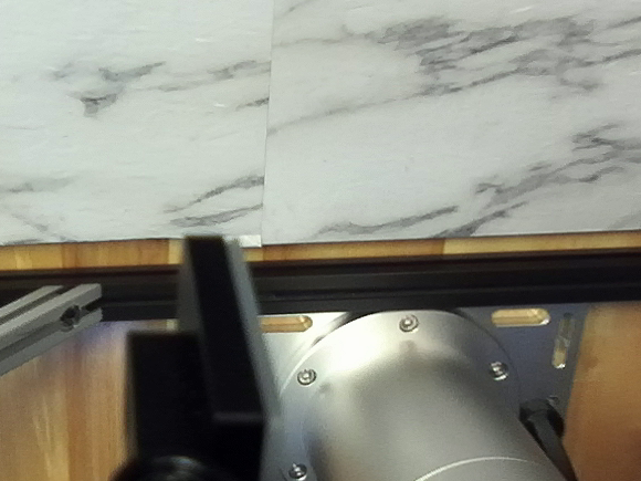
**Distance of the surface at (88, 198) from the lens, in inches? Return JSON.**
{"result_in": 20.7}

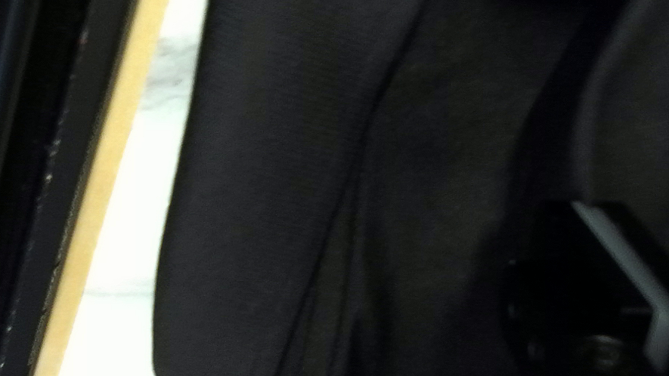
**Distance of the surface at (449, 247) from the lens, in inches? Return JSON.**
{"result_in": 7.4}

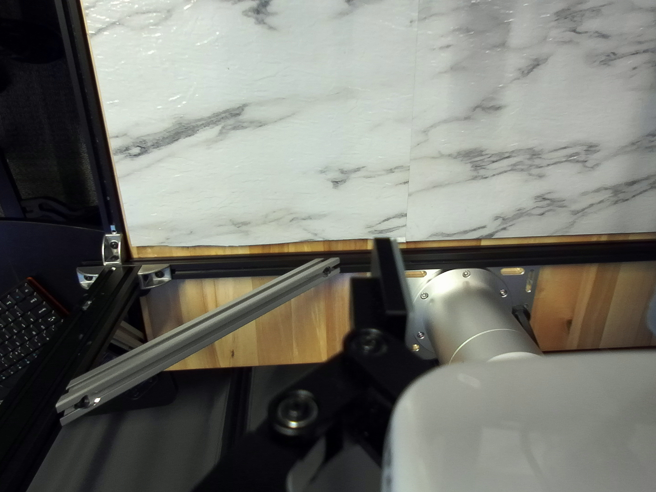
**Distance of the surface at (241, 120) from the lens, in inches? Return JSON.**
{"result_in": 18.9}

